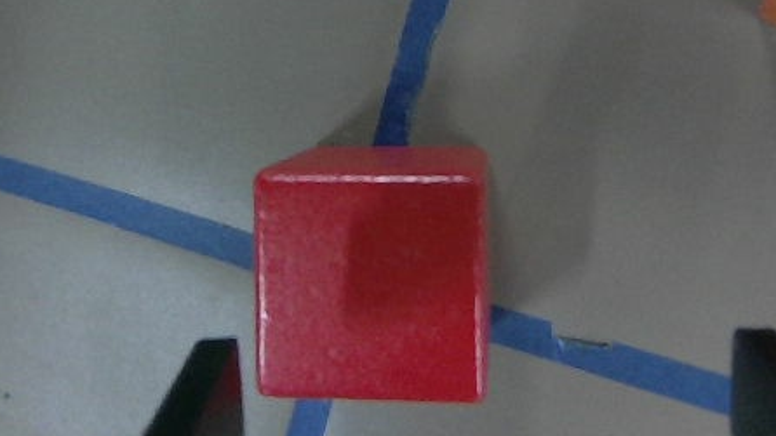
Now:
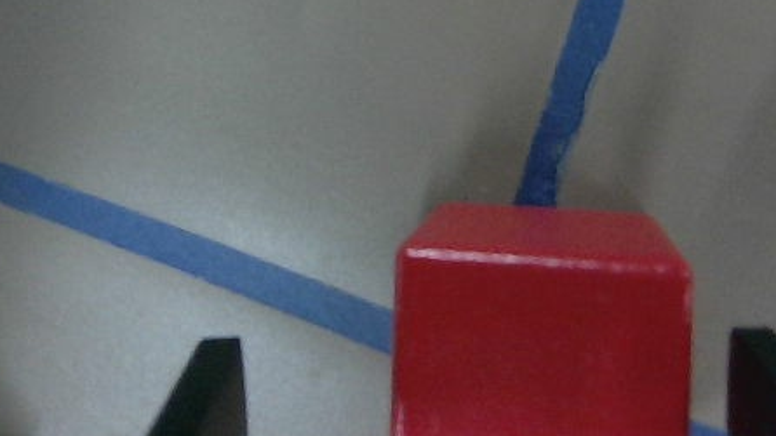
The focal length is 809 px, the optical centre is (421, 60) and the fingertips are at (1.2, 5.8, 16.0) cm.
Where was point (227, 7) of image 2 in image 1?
out of view
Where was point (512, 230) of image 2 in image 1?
[349, 157]
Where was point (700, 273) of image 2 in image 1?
[522, 194]
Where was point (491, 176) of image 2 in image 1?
[353, 124]
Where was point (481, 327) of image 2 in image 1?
[322, 233]
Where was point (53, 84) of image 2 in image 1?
out of view
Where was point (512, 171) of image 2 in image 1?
[370, 118]
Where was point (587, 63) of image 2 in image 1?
[427, 25]
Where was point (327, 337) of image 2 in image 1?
[222, 267]
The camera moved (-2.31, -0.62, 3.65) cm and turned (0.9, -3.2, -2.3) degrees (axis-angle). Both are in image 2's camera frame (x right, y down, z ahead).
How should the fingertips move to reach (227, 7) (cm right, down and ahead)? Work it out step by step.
Match in image 1: out of view, so can't triangulate
Depth by eye ≈ 19.8 cm
Right of the camera = (x − centre x) × depth ÷ focal length = (227 − 421) × 19.8 ÷ 809 = -4.7 cm
Down from the camera = (y − centre y) × depth ÷ focal length = (7 − 60) × 19.8 ÷ 809 = -1.3 cm
From the fingertips = (right, down, depth) − fingertips = (-4.7, -1.3, 19.8) − (1.2, 5.8, 16.0) = (-5.9, -7.1, 3.8) cm
Between the fingers? no
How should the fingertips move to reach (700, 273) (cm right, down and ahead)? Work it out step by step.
Match in image 1: (522, 194)
Lens distortion: small
With the camera's turn undone = (522, 194) rotated by (-0.9, 3.2, 2.3) degrees = (563, 213)
Disparity in x = 563 − 700 = -137 px
Pixels from centre = 563 − 421 = 142 px
Depth = (focal length × move right − pixels from centre × move ahead) ÷ disparity = (809 × (-2.31) − 142 × 3.65) ÷ (-137) = (-1868.79 − 518.3) ÷ (-137) = -2387.09 ÷ (-137) = 17.4 cm
Right of the camera = (x − centre x) × depth ÷ focal length = (700 − 421) × 17.4 ÷ 809 = 6.0 cm
Down from the camera = (y − centre y) × depth ÷ focal length = (273 − 60) × 17.4 ÷ 809 = 4.6 cm
From the fingertips = (right, down, depth) − fingertips = (6.0, 4.6, 17.4) − (1.2, 5.8, 16.0) = (4.8, -1.2, 1.4) cm
Between the fingers? no
